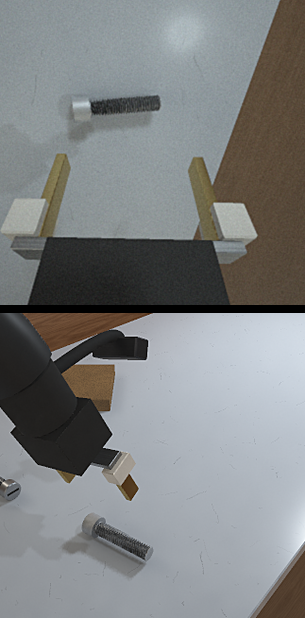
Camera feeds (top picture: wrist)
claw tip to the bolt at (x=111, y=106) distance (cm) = 9
